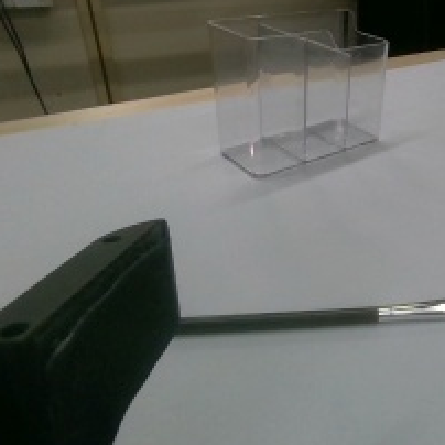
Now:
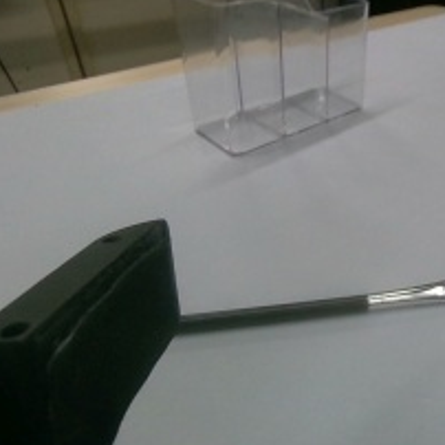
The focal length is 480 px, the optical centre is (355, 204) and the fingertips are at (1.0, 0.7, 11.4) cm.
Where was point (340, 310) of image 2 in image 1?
[351, 320]
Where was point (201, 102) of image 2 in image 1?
[229, 127]
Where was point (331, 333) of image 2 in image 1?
[341, 340]
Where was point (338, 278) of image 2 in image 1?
[347, 291]
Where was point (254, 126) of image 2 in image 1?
[276, 151]
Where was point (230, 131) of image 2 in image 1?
[254, 154]
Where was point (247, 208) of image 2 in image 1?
[266, 225]
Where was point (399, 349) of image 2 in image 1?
[406, 358]
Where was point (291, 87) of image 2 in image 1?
[313, 117]
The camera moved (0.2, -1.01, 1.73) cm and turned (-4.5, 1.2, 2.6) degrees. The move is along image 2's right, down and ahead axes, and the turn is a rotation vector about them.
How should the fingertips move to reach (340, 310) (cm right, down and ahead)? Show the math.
Same point in image 1: (351, 320)
Lens distortion: small
Corrected for the turn = (351, 320) rotated by (4.5, -1.2, -2.6) degrees = (345, 281)
Shift in y = 281 − 310 = -29 px
Pixels from centre = 281 − 204 = 77 px
Depth = (focal length × move down − pixels from centre × move ahead) / shift = (480 × (-1.01) − 77 × 1.73) / (-29) = (-484.8 − 133.21) / (-29) = -618.01 / (-29) = 21.3 cm
Right of the camera = (x − centre x) × depth / focal length = (340 − 355) × 21.3 / 480 = -0.7 cm
Down from the camera = (y − centre y) × depth / focal length = (310 − 204) × 21.3 / 480 = 4.7 cm
From the fingertips = (right, down, depth) − fingertips = (-0.7, 4.7, 21.3) − (1.0, 0.7, 11.4) = (-1.7, 4.0, 9.9) cm
Would the fingertips close on that exact spot? no
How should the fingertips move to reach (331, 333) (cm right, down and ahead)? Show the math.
Same point in image 1: (341, 340)
Lens distortion: small
Corrected for the turn = (341, 340) rotated by (4.5, -1.2, -2.6) degrees = (337, 301)
Shift in y = 301 − 333 = -32 px
Pixels from centre = 301 − 204 = 97 px
Depth = (focal length × move down − pixels from centre × move ahead) / shift = (480 × (-1.01) − 97 × 1.73) / (-32) = (-484.8 − 167.81) / (-32) = -652.61 / (-32) = 20.4 cm
Right of the camera = (x − centre x) × depth / focal length = (331 − 355) × 20.4 / 480 = -1.0 cm
Down from the camera = (y − centre y) × depth / focal length = (333 − 204) × 20.4 / 480 = 5.5 cm
From the fingertips = (right, down, depth) − fingertips = (-1.0, 5.5, 20.4) − (1.0, 0.7, 11.4) = (-2.0, 4.8, 9.0) cm
Would the fingertips close on that exact spot? no
